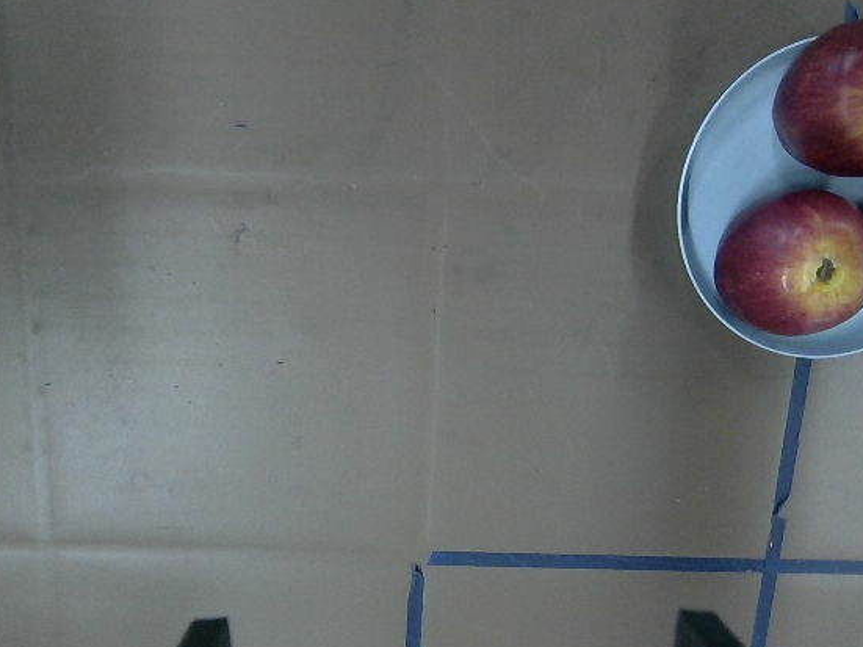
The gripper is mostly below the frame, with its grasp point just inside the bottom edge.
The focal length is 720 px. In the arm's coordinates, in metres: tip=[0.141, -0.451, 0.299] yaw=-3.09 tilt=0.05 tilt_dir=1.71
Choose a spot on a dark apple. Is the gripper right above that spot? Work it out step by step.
Dark apple: at (801, 256)
Spot straight below the gripper: (413, 393)
Gap right in the picture ≈ 0.200 m
Gap up in the picture ≈ 0.081 m
Picture right, in the arm's axes = (cos(yaw), sin(yaw)) = (cos(-3.09), sin(-3.09)) = (-0.999, -0.052)
Picture up, in the arm's axes = (-sin(yaw), cos(yaw)) = (0.052, -0.999)
Move = gap right · picture right + gap up · picture up = 0.200 · (-0.999, -0.052) + 0.081 · (0.052, -0.999) = (-0.196, -0.091) m
Target = tip + move = (0.141, -0.451) + (-0.196, -0.091) = (-0.055, -0.542) m
Length of the move = √((-0.196)² + (-0.091)²) = 0.216 m
Lined up (within 0.02 m)? 0.216 ≥ 0.02, so no
